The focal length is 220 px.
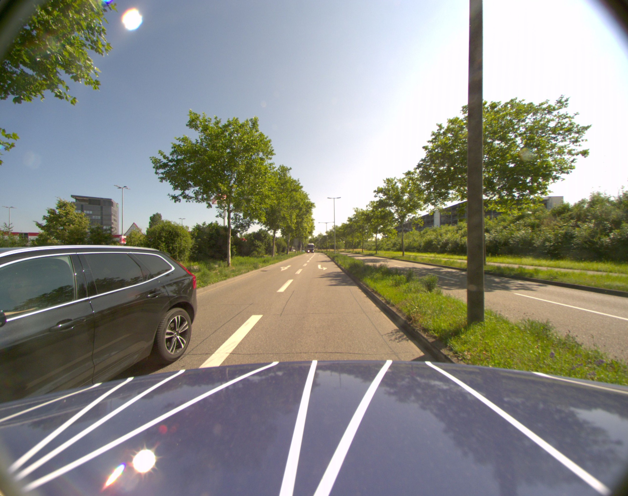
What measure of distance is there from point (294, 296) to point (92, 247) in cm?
1427

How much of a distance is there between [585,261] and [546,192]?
8547 millimetres

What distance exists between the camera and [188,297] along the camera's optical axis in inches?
140

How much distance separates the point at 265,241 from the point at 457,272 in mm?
43654

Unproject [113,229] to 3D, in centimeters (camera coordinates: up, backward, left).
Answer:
(135, -1454, 1332)

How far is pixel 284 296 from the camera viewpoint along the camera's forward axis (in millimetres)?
7764

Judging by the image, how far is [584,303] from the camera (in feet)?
21.8

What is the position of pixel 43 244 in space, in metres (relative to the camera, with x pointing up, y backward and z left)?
(0.27, -11.19, 13.78)

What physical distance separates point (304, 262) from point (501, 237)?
2455cm

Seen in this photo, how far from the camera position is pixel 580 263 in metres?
17.4

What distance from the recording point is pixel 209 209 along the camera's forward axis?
59.1 ft

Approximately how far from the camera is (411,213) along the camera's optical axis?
31.1 metres

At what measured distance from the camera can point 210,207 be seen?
58.4 ft

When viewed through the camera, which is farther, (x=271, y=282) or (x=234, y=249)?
(x=234, y=249)

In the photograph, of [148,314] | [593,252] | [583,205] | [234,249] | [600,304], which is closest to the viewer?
[148,314]

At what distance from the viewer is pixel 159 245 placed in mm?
18762

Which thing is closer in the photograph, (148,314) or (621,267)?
(148,314)

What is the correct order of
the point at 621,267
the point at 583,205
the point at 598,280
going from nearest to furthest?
the point at 598,280 < the point at 621,267 < the point at 583,205

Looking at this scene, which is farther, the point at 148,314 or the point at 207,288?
the point at 207,288

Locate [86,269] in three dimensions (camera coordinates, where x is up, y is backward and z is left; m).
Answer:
(-0.20, -2.27, 2.36)

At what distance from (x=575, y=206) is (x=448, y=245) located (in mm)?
16049

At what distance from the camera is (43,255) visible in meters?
10.7

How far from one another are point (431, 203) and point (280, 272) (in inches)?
565
